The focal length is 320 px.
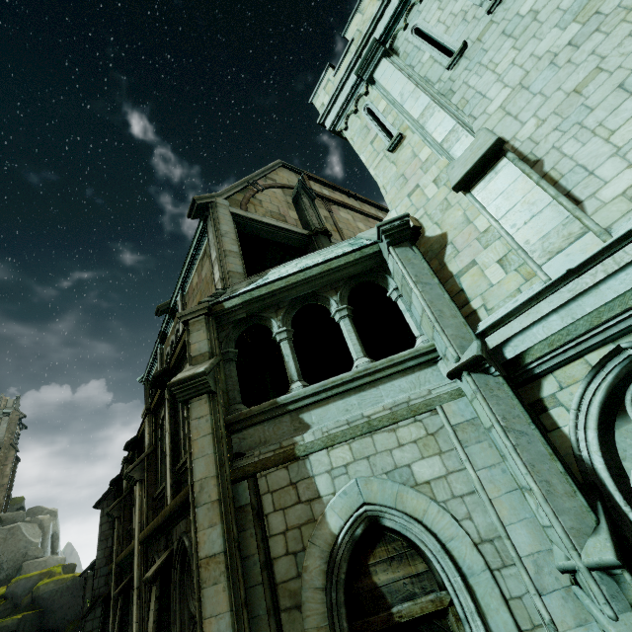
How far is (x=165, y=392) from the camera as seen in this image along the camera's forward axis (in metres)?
8.61

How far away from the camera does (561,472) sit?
4031mm

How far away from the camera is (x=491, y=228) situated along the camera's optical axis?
5602 mm

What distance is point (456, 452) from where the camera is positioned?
478 centimetres

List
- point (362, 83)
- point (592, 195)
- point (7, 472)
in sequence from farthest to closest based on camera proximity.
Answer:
point (7, 472) → point (362, 83) → point (592, 195)

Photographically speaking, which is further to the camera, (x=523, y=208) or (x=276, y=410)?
(x=276, y=410)

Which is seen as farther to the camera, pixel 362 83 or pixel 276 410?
pixel 362 83

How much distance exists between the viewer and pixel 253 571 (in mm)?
4527

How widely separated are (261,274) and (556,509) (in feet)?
24.6

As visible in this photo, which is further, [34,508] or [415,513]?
[34,508]

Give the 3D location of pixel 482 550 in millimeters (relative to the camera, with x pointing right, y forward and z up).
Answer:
(2191, 4160, -3088)

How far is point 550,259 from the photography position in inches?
176

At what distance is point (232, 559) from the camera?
4512 millimetres

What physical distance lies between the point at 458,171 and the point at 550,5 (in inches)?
119

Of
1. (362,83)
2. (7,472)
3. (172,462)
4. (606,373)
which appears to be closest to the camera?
(606,373)

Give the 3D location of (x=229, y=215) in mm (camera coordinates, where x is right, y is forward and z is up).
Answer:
(-3065, 11211, 3556)

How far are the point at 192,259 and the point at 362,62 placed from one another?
8.72m

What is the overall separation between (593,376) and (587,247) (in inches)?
67.6

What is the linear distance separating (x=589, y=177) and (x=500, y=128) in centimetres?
200

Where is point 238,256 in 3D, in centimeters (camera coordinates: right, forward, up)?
(-248, 1009, 191)

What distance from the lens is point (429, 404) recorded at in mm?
5188

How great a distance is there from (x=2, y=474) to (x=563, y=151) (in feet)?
199

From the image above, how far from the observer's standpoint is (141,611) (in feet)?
24.5
